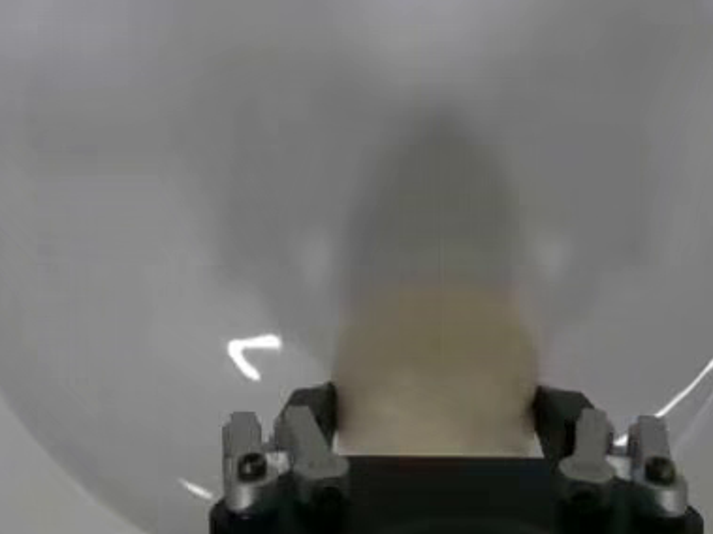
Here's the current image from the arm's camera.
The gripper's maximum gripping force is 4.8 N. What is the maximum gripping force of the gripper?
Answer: The gripper's maximum gripping force is 4.8 N.
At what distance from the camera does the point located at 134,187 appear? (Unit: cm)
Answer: 25
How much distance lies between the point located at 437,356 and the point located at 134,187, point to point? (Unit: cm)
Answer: 13
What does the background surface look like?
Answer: It is a smooth, shiny, pale grey surface with a curved edge.
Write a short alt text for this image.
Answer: A blurry, rounded beige object between the jaws of a black and grey gripper, in front of a glossy pale surface.
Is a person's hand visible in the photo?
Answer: No, none is visible.
